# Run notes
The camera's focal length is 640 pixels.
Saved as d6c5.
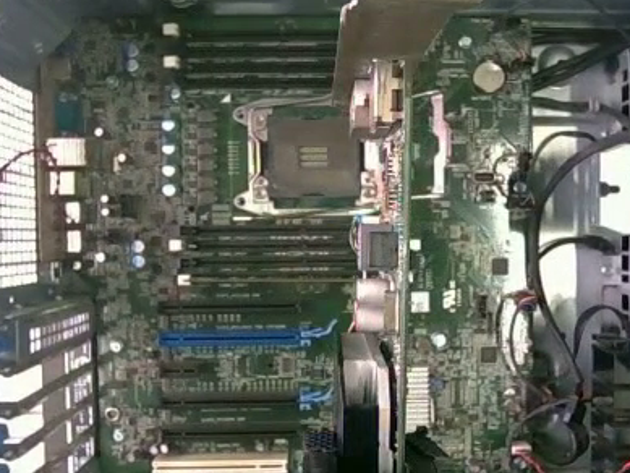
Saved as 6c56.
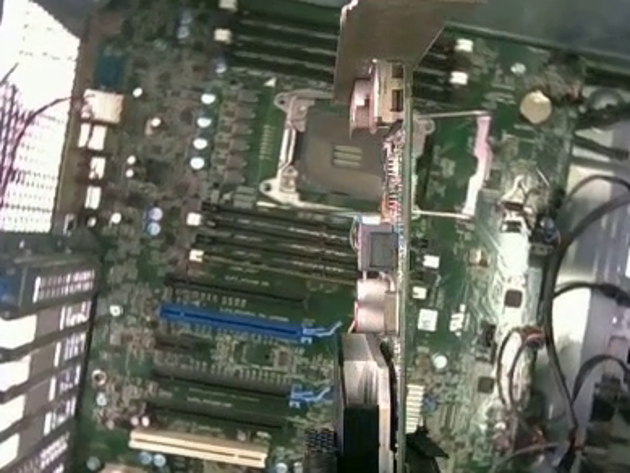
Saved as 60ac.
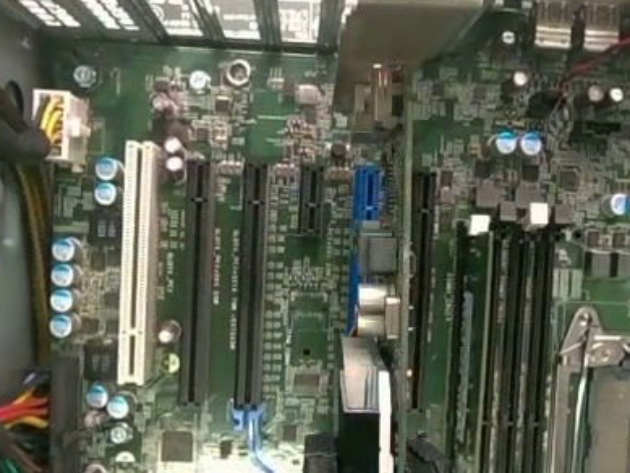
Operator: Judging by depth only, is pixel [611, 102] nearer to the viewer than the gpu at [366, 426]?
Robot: No
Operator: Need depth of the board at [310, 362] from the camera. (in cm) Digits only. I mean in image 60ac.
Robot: 24.0
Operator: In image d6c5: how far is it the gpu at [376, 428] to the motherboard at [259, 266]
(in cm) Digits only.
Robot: 28.8
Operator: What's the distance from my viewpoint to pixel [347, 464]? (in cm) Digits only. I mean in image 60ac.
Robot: 12.7
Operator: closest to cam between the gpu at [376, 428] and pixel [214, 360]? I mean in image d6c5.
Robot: gpu at [376, 428]
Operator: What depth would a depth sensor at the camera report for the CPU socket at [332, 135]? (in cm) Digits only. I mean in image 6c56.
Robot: 40.7
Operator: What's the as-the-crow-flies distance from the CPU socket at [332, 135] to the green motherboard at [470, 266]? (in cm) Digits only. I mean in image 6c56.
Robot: 12.2
